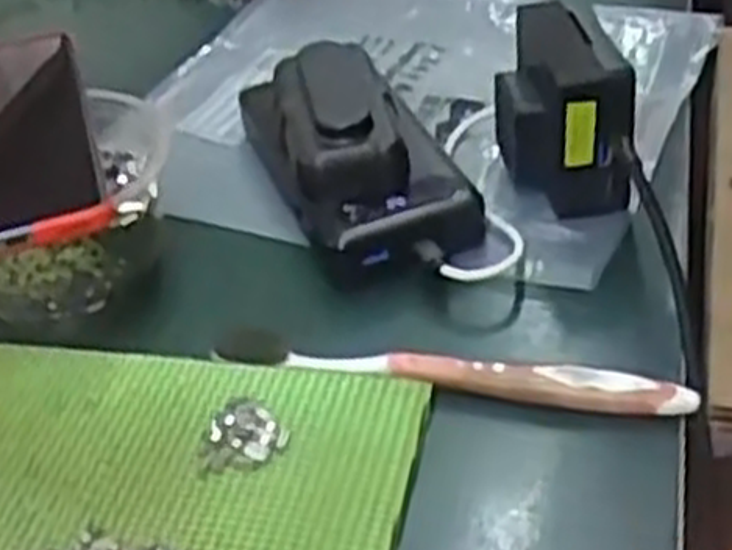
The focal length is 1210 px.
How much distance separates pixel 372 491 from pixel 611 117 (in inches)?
7.67

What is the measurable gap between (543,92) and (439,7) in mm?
200

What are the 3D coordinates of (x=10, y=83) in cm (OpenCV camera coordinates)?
(-16.9, -9.0, 57.7)

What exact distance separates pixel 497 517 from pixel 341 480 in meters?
0.055

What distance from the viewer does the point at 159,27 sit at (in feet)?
2.599

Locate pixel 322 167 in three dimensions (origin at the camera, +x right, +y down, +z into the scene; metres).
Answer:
(-0.019, -0.046, 0.523)

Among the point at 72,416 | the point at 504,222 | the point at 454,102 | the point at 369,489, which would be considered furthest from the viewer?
the point at 454,102

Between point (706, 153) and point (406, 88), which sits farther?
point (406, 88)

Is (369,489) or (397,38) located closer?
(369,489)

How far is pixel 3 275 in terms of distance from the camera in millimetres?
494

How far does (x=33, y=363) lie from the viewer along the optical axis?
0.485 metres

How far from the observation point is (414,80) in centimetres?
65.7

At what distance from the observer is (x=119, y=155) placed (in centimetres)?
55.3

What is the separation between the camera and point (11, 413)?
0.460 metres

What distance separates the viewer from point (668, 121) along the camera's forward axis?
0.602 meters

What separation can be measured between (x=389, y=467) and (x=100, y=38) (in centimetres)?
47.9

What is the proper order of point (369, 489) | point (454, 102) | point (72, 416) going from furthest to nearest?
point (454, 102) > point (72, 416) > point (369, 489)

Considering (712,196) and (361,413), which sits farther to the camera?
(712,196)

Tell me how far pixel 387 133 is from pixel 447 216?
0.049 metres

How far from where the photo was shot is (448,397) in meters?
0.458

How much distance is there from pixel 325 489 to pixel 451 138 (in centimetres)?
24.7

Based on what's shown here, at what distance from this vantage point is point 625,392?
1.429 ft

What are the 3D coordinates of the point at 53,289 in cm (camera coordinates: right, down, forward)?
(-12.9, 0.6, 49.9)
